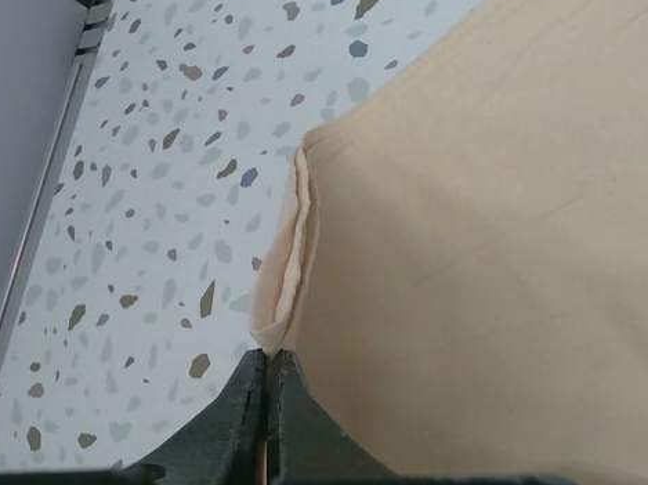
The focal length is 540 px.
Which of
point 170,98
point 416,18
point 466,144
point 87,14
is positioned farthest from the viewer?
point 87,14

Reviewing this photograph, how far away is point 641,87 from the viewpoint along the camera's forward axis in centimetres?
27.5

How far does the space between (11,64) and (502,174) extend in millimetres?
498

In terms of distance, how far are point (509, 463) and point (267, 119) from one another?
270mm

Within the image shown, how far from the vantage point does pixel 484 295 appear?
282 millimetres

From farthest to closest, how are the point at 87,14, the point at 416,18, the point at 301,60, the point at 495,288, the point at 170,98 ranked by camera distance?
the point at 87,14
the point at 170,98
the point at 301,60
the point at 416,18
the point at 495,288

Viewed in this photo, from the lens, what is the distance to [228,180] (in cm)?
39.2

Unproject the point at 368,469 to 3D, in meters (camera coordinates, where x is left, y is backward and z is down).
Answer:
(-0.006, -0.075, 0.032)

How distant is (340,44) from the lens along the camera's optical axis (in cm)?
37.9

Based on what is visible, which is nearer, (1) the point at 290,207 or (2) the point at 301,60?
(1) the point at 290,207

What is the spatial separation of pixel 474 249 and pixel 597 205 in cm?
6.2

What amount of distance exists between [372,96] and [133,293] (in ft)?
0.75

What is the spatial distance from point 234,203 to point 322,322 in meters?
0.12

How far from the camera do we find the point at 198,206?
0.40 meters

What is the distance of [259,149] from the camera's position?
387 millimetres

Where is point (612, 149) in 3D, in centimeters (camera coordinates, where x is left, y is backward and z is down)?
(-14.4, -27.4, -4.6)

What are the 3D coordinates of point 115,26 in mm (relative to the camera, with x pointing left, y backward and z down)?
(203, -523, -209)

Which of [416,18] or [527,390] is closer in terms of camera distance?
[527,390]

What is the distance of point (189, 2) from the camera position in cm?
47.6

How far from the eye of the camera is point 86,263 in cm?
44.2

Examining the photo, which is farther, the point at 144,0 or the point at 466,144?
the point at 144,0

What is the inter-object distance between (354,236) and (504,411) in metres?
0.13

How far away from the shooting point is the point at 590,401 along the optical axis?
24.5cm
